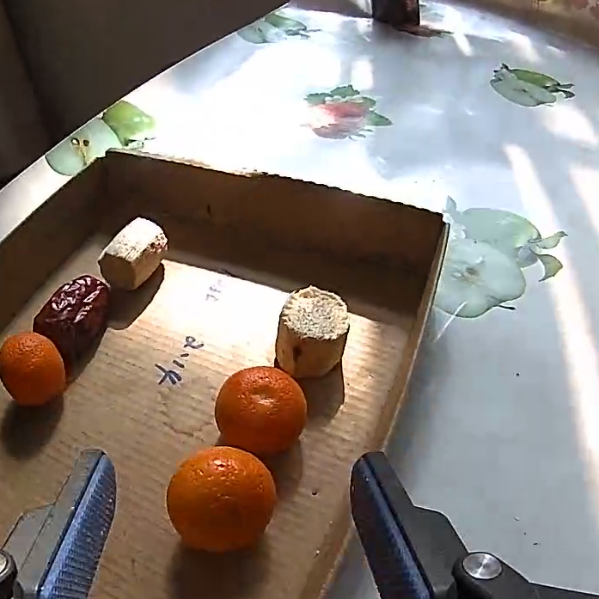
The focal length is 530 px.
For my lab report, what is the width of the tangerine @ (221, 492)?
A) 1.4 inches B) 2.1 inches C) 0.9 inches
A
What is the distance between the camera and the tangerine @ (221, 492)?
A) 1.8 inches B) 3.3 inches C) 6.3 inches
C
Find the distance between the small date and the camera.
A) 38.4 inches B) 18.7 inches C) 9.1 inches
C
